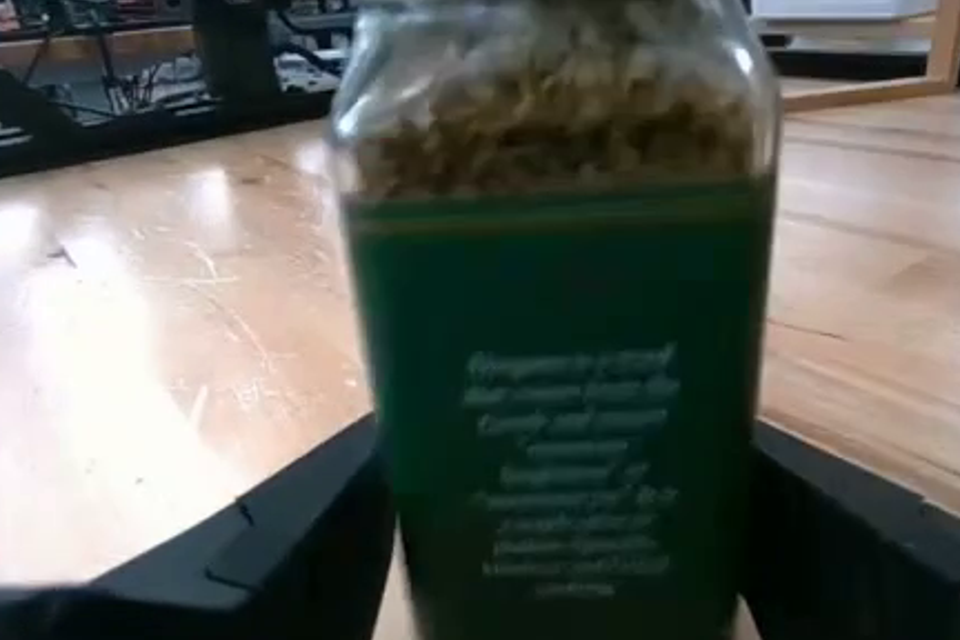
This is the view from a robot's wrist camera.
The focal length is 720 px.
Q: fingertip offset to the green-lidded jar at (556, 112) in gripper frame?
(A) left 0in, down 2in, back 1in (B) left 0in, up 2in, back 1in

B

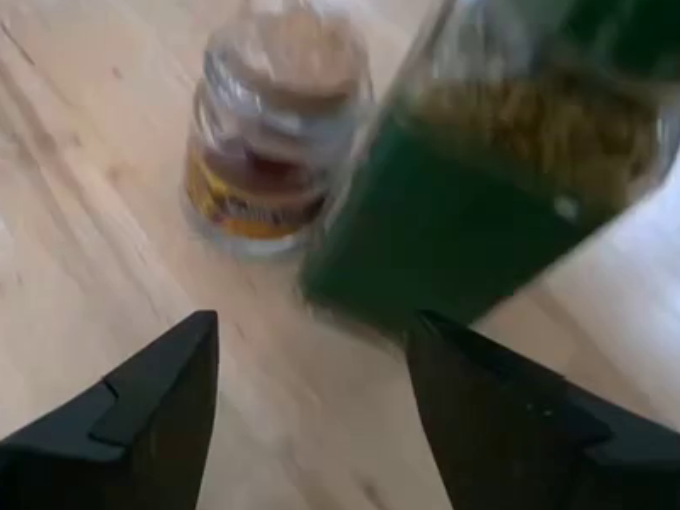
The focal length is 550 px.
Q: fingertip offset to the green lid at (667, 11) in gripper frame?
(A) left 1in, down 2in, back 1in (B) right 1in, up 2in, back 1in (C) left 1in, up 2in, back 1in (D) right 1in, down 2in, back 1in

B

